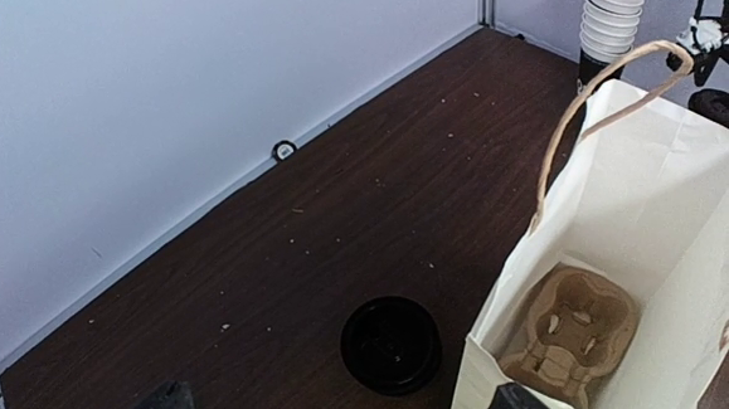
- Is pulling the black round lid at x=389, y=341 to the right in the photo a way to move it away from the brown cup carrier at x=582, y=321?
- No.
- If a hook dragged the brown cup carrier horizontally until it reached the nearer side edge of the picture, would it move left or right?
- Right.
